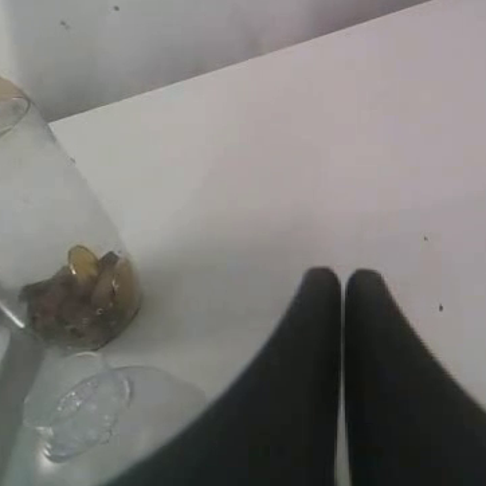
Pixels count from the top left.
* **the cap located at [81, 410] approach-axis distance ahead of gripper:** 210 mm
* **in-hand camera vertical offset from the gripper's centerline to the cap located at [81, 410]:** down 196 mm
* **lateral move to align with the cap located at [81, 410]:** left 144 mm
